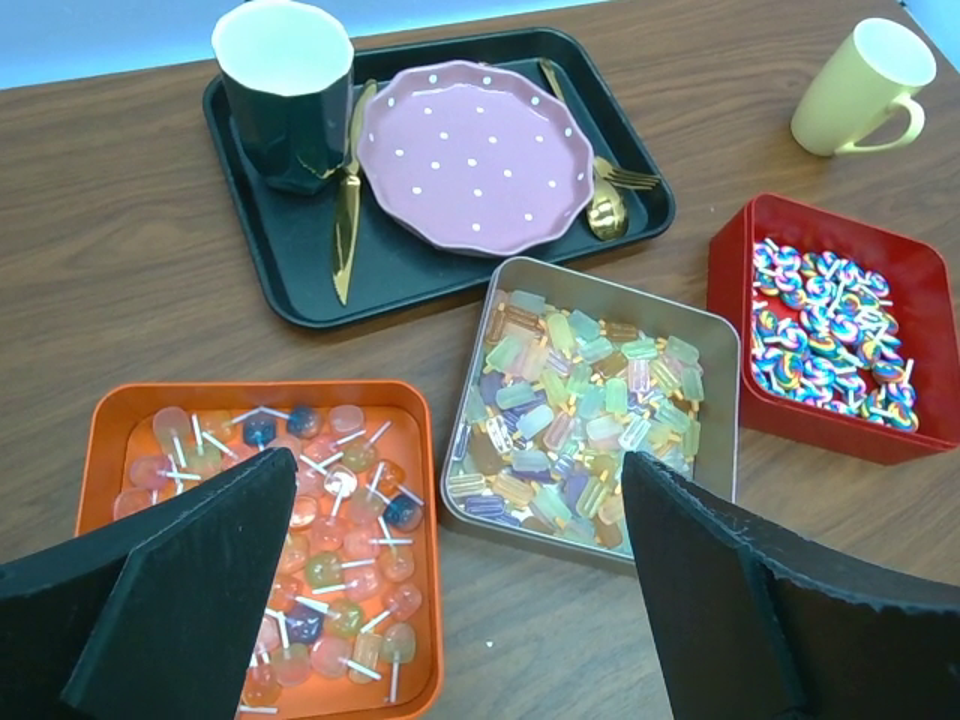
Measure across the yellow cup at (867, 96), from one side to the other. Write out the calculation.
Physical size: about 10.4 cm
Opposite edges: (825, 64), (917, 134)
Size in the image = sqrt((917 - 825)^2 + (134 - 64)^2) = 116 px
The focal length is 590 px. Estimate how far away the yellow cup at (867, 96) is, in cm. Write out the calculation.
Distance from the camera = focal length * physical size / size in the image = 590 * 10.4 / 116 = 52.9 cm
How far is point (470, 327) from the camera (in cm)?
44.2
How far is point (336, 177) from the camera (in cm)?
45.6
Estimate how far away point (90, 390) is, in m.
0.37
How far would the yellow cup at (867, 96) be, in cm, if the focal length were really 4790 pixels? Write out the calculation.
Distance from the camera = focal length * physical size / size in the image = 4790 * 10.4 / 116 = 429.4 cm
